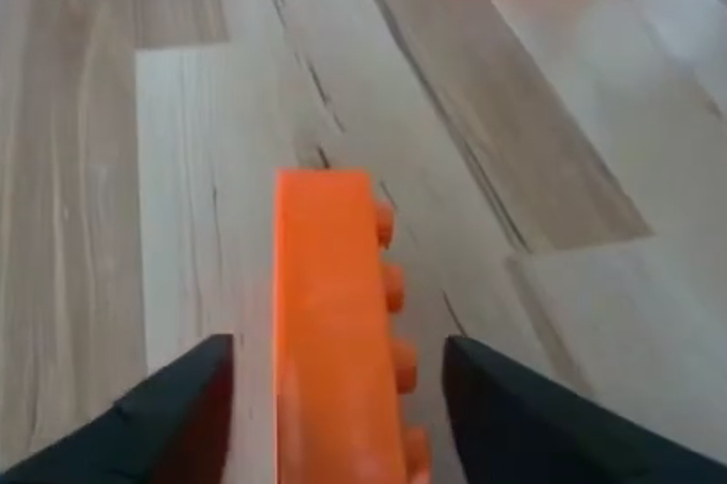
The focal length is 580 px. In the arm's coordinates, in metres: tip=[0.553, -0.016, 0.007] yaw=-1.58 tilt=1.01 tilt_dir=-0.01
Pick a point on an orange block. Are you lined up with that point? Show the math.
Orange block: pixel (338, 354)
Spot straight below the gripper: (349, 365)
Offset right in the picture ~ -0.003 m
Offset up in the picture ~ -0.006 m
Picture right, in the arm's axes = (cos(yaw), sin(yaw)) = (cos(-1.58), sin(-1.58)) = (-0.009, -1.000)
Picture up, in the arm's axes = (-sin(yaw), cos(yaw)) = (1.000, -0.009)
Move = offset right * picture right + offset up * picture up = -0.003 * (-0.009, -1.000) + (-0.006) * (1.000, -0.009) = (-0.006, 0.003) m
Goal = tip + move = (0.553, -0.016) + (-0.006, 0.003) = (0.547, -0.013) m
Distance to move = sqrt((-0.006)**2 + 0.003**2) = 0.007 m
Lined up (within 0.02 m)? 0.007 < 0.02, so yes
